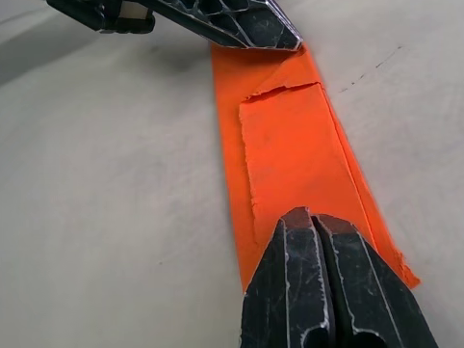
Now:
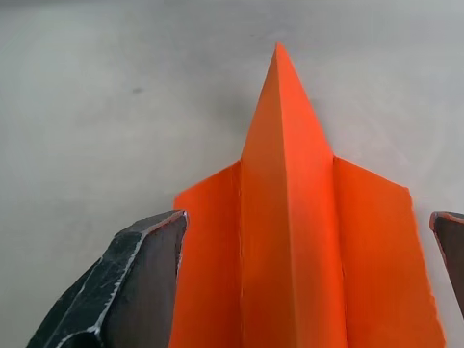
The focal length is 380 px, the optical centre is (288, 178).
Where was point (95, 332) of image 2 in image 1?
on the gripper
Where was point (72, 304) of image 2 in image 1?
on the gripper
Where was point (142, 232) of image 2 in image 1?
on the gripper
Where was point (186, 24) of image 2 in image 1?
out of view
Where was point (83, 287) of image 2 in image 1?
on the gripper
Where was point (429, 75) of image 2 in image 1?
out of view
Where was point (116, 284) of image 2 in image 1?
on the gripper
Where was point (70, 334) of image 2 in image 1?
on the gripper
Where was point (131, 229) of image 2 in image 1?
on the gripper
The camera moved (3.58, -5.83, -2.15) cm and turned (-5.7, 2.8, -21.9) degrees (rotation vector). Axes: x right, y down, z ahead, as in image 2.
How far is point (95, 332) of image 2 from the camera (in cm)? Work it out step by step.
Same point in image 1: it moves with the camera, so can't triangulate
Estimated depth ~ 5.7 cm
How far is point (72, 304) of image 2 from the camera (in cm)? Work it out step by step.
Same point in image 1: it moves with the camera, so can't triangulate
Estimated depth ~ 6.0 cm
